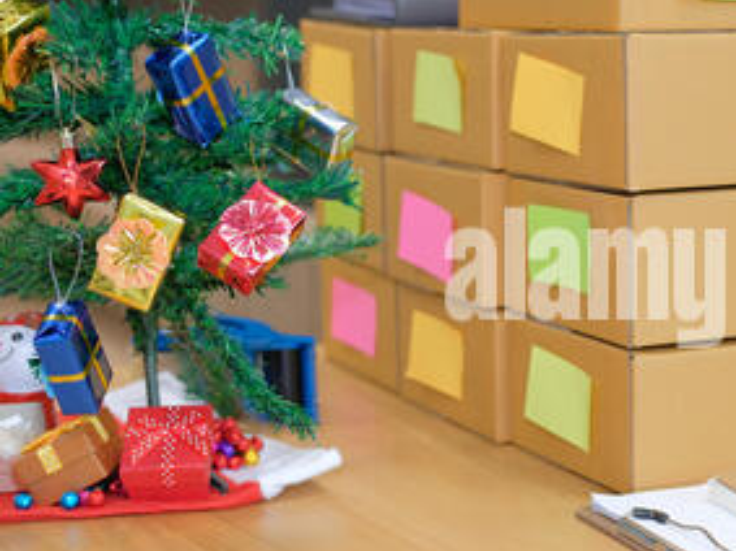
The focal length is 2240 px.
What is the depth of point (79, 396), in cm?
111.5
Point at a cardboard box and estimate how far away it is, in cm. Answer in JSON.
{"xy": [732, 105], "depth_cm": 118.9}
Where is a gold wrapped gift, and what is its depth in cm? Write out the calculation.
Location: (136, 253)
Edge pixels: (118, 300), (152, 204)
Span in the image = √((152 − 118)² + (300 − 204)²) = 102 px
Actual span ≈ 5.1 cm
Depth = focal length × actual span / span in the image = 2240 × 5.1 / 102 = 112.0 cm
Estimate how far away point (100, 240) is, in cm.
112.4
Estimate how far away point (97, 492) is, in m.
1.157
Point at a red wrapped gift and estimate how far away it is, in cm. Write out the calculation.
Location: (250, 237)
Edge pixels: (217, 276), (287, 201)
Span in the image = √((287 − 217)² + (276 − 201)²) = 103 px
Actual span ≈ 5.2 cm
Depth = focal length × actual span / span in the image = 2240 × 5.2 / 103 = 113.1 cm
